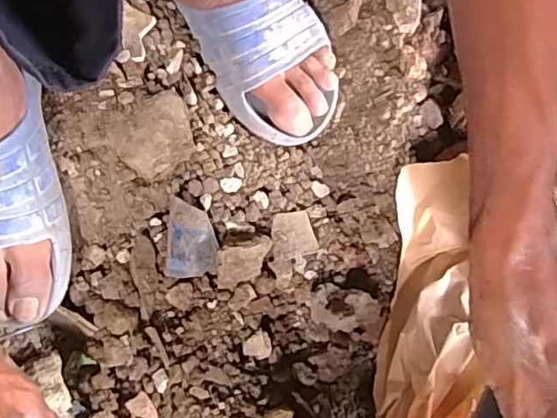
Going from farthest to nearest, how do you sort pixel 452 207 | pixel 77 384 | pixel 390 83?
pixel 390 83 → pixel 452 207 → pixel 77 384

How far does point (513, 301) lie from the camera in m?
0.28

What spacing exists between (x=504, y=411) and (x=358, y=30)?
14.23 inches

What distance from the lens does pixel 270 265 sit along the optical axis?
0.47 m

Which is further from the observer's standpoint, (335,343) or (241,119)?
(241,119)

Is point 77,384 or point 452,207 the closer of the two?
point 77,384

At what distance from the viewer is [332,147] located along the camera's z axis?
51.1 cm

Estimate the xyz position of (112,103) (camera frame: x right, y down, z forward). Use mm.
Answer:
(-133, -84, 439)

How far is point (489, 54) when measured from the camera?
267 mm

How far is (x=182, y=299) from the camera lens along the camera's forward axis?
45.5cm

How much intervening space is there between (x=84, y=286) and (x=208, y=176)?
0.14 m

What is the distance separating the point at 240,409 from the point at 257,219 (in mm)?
159

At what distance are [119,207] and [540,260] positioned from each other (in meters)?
0.30

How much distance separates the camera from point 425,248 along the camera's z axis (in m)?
0.47

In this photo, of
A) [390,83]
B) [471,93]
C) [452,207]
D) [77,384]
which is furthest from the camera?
[390,83]

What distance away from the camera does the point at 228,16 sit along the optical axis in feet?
1.53

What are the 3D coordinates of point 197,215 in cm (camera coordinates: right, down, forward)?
(-6.9, 0.5, 46.8)

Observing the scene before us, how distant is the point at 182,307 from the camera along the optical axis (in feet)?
1.49

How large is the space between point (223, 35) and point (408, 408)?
0.33 m

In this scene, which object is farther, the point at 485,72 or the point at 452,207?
the point at 452,207

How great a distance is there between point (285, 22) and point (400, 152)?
0.15m

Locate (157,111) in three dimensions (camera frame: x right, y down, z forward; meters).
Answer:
(-0.096, -0.077, 0.442)

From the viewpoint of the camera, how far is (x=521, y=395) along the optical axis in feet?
0.92
